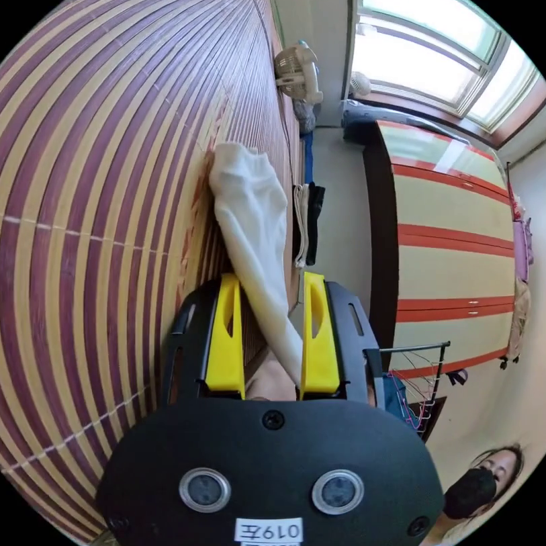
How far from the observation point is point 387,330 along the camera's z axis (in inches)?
47.38

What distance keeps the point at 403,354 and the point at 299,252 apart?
3.396ft

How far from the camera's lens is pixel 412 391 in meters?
1.001

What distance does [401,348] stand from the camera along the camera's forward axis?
2.770ft

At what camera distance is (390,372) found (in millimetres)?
1058

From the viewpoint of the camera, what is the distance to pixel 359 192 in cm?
166.0

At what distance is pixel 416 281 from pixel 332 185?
3.911ft

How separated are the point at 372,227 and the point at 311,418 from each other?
187.2cm

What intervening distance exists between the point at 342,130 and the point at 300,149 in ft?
2.356

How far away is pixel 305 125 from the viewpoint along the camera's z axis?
1.328 meters

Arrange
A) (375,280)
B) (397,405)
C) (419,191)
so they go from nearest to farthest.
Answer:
(397,405), (419,191), (375,280)

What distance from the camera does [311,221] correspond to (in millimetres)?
913

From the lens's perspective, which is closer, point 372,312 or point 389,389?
point 389,389

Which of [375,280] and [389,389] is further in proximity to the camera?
[375,280]

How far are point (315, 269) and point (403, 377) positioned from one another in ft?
3.807

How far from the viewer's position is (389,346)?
44.85 inches

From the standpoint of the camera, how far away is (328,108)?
1435 mm

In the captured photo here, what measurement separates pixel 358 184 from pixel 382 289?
1.056 metres

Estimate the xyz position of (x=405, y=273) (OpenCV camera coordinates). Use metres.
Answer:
(0.887, -0.001, 1.085)

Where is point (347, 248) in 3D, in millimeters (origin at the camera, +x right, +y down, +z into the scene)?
(696, -232, 1676)

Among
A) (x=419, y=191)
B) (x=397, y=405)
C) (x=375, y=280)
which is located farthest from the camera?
(x=375, y=280)

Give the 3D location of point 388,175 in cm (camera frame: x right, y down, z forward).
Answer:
(86.1, -72.0, 114.0)

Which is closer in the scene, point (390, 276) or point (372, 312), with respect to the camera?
point (390, 276)
